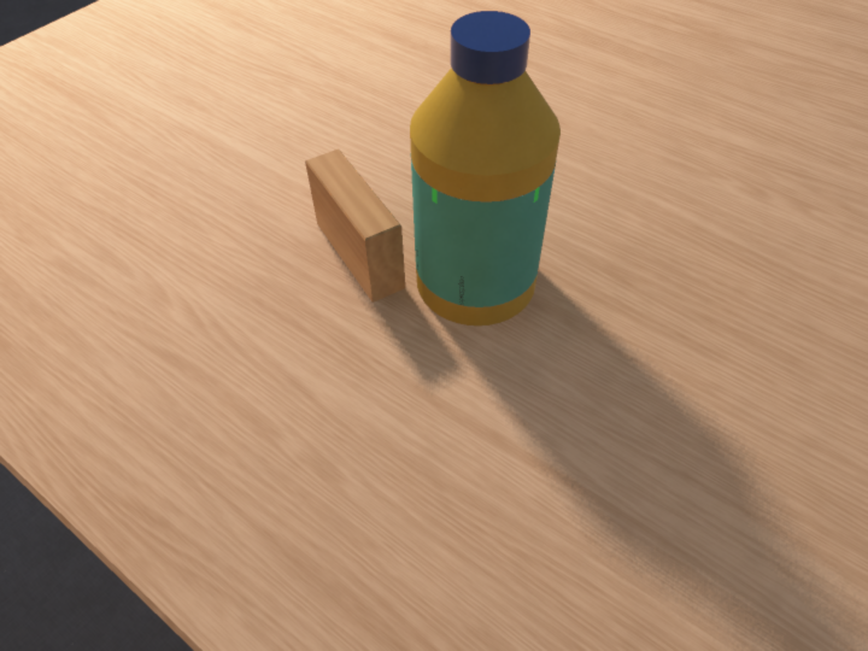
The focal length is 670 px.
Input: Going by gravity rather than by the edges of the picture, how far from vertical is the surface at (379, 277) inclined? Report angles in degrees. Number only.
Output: 0
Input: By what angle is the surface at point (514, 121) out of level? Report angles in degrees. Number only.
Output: 55
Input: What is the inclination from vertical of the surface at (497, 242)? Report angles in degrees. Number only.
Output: 0
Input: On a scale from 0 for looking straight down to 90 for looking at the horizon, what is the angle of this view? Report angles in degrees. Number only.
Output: 38
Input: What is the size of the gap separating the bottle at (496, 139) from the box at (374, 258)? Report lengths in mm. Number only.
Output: 6
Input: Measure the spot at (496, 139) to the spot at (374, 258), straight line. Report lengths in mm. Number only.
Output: 94
